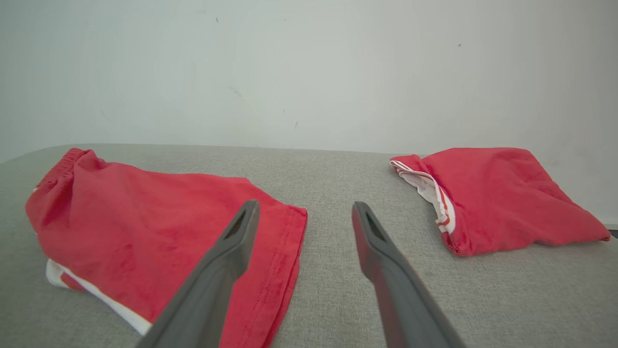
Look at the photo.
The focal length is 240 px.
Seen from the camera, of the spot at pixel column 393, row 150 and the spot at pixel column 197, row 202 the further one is the spot at pixel column 393, row 150.
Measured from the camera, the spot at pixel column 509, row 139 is 60 centimetres away.
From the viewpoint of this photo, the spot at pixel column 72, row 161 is 26 centimetres away.
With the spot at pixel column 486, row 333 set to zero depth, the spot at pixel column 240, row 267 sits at -8 centimetres.
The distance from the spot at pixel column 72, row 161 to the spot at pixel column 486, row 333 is 43 centimetres.
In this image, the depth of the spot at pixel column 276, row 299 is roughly 18 centimetres.
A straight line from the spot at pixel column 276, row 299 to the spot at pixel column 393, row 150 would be 58 centimetres long.
